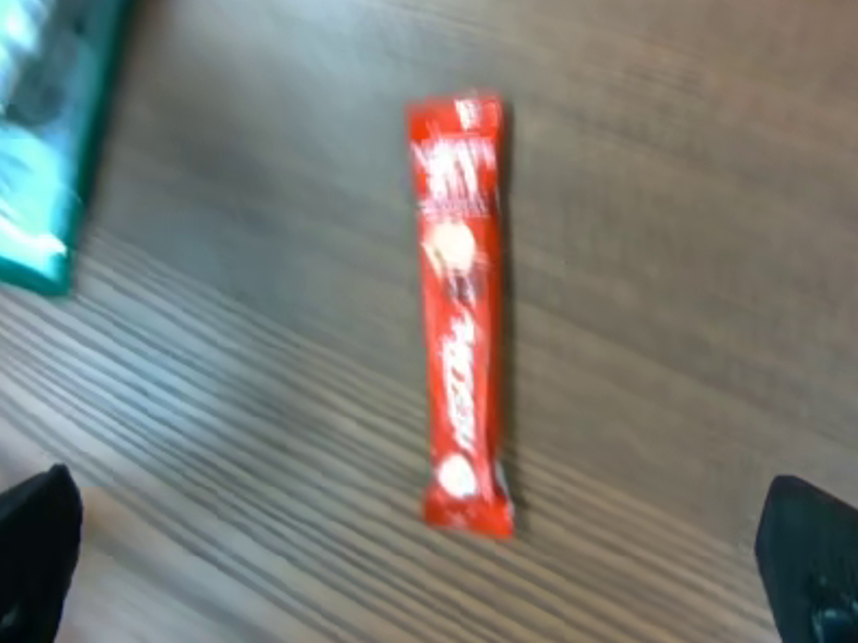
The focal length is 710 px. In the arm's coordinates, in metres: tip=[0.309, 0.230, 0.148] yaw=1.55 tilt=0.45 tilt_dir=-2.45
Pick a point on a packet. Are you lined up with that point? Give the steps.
Packet: at (452, 122)
Where the gripper would land: (560, 313)
Gap right in the picture ≈ -0.036 m
Gap up in the picture ≈ 0.065 m
Picture right, in the arm's axes = (cos(yaw), sin(yaw)) = (cos(1.55), sin(1.55)) = (0.021, 1.000)
Picture up, in the arm's axes = (-sin(yaw), cos(yaw)) = (-1.000, 0.021)
Move = gap right × picture right + gap up × picture up = -0.036 × (0.021, 1.000) + 0.065 × (-1.000, 0.021) = (-0.066, -0.035) m
Target = tip + move = (0.309, 0.230) + (-0.066, -0.035) = (0.243, 0.195) m
Distance to move = √((-0.066)² + (-0.035)²) = 0.075 m
Lined up (within 0.02 m)? 0.075 ≥ 0.02, so no
